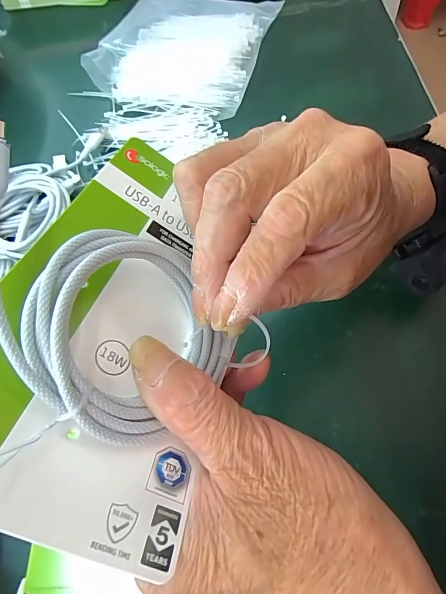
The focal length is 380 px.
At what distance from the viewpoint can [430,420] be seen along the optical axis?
254 millimetres

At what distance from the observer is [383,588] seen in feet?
0.44

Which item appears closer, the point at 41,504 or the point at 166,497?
the point at 41,504

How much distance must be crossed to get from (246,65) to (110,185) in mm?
296

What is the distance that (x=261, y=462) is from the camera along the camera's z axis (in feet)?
0.46

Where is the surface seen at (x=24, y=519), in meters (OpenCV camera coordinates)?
(-0.058, 0.065, 0.116)

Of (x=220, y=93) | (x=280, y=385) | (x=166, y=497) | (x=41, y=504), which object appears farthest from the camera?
(x=220, y=93)

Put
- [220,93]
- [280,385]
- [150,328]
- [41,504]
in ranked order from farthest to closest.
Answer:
[220,93]
[280,385]
[150,328]
[41,504]

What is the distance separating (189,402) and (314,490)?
0.179ft

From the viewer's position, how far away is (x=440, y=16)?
54.50 inches

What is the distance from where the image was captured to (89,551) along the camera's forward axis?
12.1 cm

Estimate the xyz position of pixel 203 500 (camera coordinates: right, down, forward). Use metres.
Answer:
(-0.007, 0.073, 0.141)

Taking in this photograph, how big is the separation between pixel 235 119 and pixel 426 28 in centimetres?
159.0

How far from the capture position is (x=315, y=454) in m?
0.15

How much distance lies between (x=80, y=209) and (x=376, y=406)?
0.744 feet

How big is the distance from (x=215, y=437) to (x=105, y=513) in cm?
4.3

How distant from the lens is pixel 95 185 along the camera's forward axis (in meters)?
0.18

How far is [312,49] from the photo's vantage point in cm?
41.7

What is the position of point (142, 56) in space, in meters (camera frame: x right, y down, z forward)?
(-0.093, -0.280, 0.421)

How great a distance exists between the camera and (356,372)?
0.900 feet

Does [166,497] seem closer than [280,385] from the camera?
Yes

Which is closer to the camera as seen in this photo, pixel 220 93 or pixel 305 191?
pixel 305 191

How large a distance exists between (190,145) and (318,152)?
0.25m
